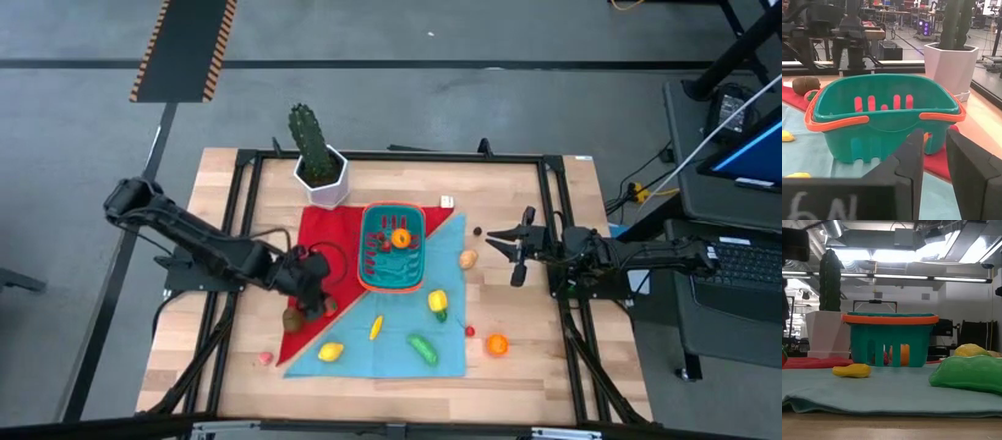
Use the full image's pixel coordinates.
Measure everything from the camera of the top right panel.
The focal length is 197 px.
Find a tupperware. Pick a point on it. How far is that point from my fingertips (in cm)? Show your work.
Where the fingertips would meet: at (934, 140), depth: about 10.9 cm
Tupperware: at (882, 119), depth: about 26.5 cm
Ahead = object depth - fingertip depth = 26.5 - 10.9 = 15.6 cm
Right of the fingertips: about -5.5 cm
Down from the fingertips: about -0.1 cm
Straight-line distance = sqrt(ahead^2 + right^2 + down^2) = sqrt(15.6^2 + (-5.5)^2 + (-0.1)^2) = 16.5 cm
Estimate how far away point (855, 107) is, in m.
0.399
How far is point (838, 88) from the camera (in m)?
0.374
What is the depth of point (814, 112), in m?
0.269
